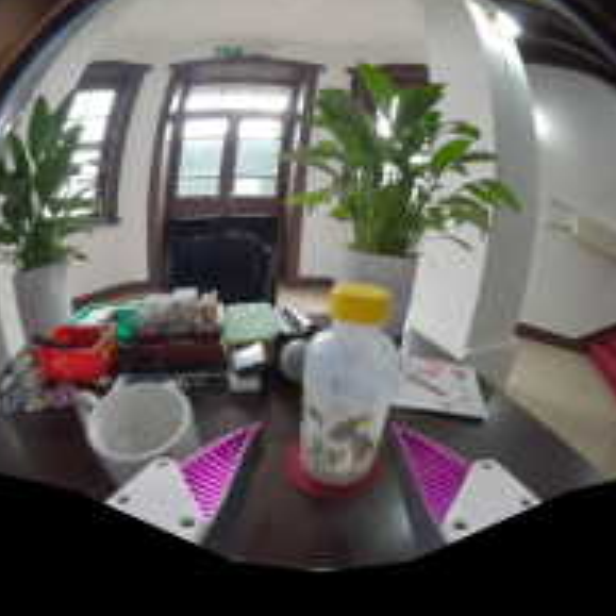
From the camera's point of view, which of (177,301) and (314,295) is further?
(314,295)

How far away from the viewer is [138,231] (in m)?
2.79

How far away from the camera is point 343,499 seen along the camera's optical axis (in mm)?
194

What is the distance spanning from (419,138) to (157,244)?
3187 mm

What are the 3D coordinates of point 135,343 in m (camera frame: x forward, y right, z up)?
(0.362, -0.262, -0.050)

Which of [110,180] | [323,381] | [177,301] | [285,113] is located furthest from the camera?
[285,113]

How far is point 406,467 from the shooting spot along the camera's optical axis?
10.2 cm

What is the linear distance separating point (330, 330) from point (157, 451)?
0.15 meters

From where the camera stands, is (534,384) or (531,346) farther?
(531,346)

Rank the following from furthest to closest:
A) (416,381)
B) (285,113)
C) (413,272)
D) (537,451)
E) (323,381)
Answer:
(285,113), (413,272), (416,381), (537,451), (323,381)

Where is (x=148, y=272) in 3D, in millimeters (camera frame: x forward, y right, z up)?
(2987, -1950, 441)

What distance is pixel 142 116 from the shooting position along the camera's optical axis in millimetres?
2238

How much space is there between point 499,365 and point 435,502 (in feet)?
4.69

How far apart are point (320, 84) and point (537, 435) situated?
146.23 inches

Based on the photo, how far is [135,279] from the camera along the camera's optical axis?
297.0 cm

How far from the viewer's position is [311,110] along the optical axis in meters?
2.69

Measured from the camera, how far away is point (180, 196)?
119.40 inches

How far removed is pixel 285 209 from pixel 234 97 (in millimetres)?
1758

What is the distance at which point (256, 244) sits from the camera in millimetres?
860

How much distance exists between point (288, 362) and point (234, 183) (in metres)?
3.37

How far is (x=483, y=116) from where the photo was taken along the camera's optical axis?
791 millimetres

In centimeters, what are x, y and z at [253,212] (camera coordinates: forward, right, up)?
(331.2, -68.7, 119.8)

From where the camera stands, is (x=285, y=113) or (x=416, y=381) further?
(x=285, y=113)
